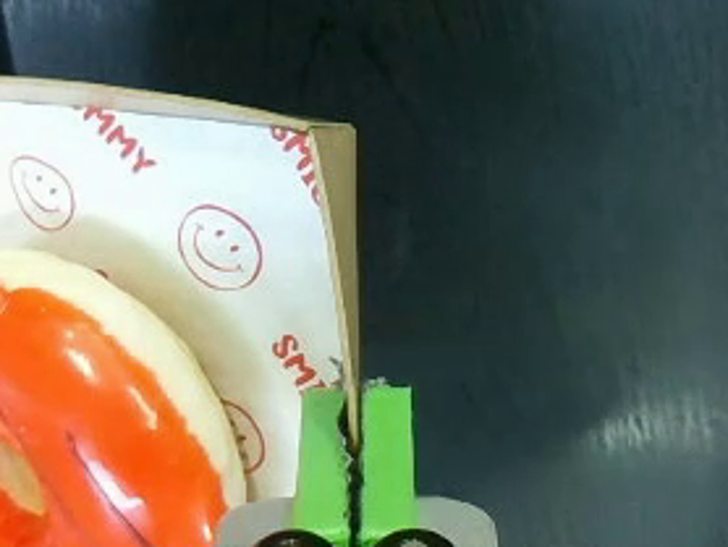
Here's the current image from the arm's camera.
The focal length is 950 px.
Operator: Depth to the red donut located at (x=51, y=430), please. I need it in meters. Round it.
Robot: 0.16 meters.
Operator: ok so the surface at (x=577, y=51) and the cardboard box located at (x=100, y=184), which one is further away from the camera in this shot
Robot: The surface at (x=577, y=51).
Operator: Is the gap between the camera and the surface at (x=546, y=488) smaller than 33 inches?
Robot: Yes.
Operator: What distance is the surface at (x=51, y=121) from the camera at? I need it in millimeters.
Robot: 162 millimeters.
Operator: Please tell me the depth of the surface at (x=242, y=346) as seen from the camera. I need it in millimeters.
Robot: 169 millimeters.
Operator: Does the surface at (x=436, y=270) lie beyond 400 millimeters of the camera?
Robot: No.
